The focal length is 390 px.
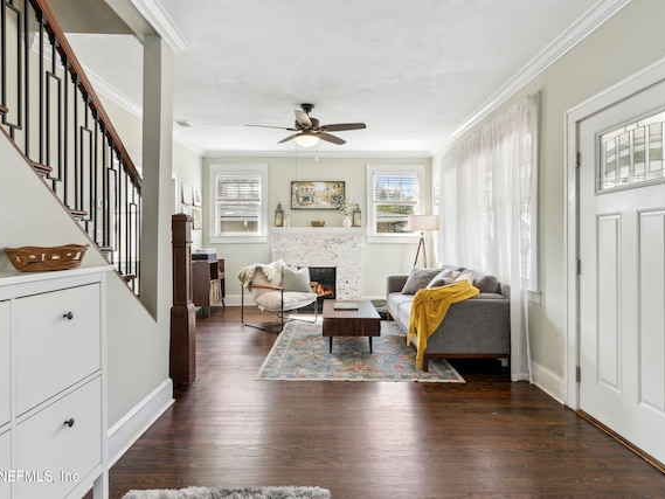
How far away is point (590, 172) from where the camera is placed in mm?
2678

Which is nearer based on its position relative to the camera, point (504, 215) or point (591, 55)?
point (591, 55)

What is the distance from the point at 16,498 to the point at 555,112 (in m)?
3.81

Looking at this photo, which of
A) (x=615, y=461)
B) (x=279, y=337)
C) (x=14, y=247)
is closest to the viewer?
(x=14, y=247)

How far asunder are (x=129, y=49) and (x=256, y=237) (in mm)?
4085

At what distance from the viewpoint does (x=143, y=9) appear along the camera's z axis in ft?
7.81

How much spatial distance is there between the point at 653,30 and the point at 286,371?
3.44 m

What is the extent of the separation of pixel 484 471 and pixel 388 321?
11.4ft

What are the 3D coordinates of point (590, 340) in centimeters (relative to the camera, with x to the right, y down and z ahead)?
(177, 62, 269)

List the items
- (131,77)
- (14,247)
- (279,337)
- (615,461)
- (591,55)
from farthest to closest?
(279,337) → (131,77) → (591,55) → (615,461) → (14,247)

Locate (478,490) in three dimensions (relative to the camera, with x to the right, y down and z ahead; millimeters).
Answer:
(703, 1161, 1879)

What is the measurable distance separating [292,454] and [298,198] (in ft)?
17.1

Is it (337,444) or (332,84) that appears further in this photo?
(332,84)

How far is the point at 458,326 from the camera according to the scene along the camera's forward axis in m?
3.54

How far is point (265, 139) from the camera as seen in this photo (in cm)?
594

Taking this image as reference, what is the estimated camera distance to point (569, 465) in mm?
2102

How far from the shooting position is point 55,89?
3.00 m

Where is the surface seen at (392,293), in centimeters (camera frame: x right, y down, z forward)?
(84, 63, 546)

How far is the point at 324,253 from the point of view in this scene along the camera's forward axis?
686 centimetres

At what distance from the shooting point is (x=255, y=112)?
467 cm

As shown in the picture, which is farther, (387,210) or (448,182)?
(387,210)

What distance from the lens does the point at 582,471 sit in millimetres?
2052

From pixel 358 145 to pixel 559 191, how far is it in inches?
150
